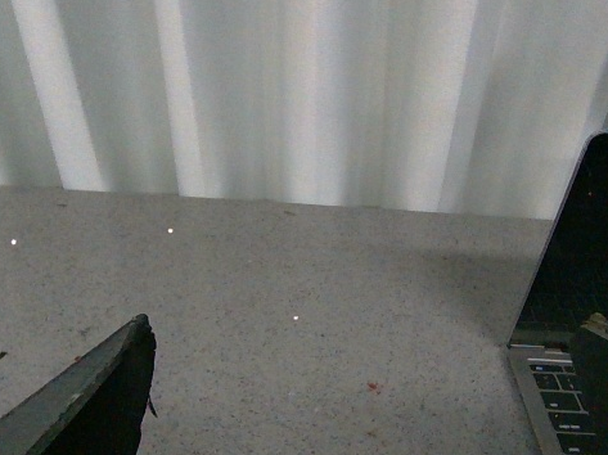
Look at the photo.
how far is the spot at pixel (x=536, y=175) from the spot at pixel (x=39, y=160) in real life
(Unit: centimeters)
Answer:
roughly 64.8 centimeters
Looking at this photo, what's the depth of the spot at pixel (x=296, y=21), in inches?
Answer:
roughly 21.2 inches
